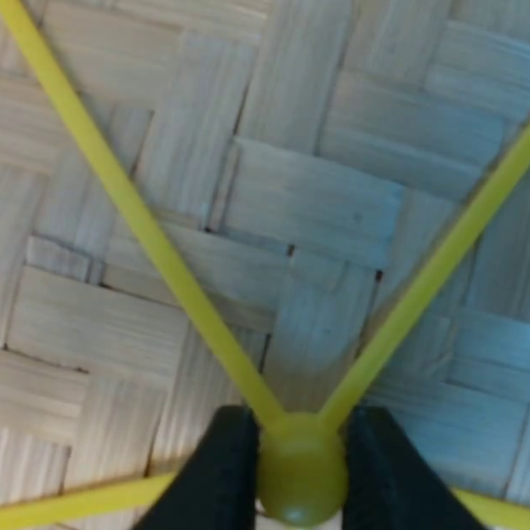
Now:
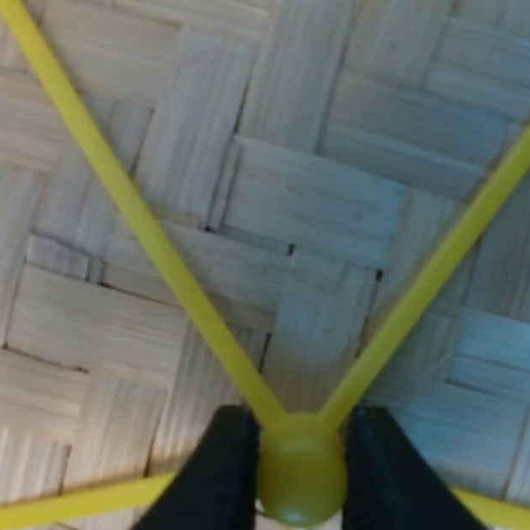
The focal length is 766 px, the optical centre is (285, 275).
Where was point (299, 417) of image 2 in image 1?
moved
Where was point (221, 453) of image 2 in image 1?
on the gripper
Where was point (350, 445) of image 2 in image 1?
on the gripper
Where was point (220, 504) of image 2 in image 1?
on the gripper
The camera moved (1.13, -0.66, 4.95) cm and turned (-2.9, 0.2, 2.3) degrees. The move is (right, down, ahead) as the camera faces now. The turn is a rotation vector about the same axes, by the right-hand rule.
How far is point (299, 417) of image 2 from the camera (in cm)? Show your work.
Same point in image 1: it moved, so can't triangulate
Estimated depth ≈ 11.6 cm
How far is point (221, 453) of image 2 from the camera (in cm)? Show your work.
Same point in image 1: it moves with the camera, so can't triangulate
Estimated depth ≈ 9.8 cm
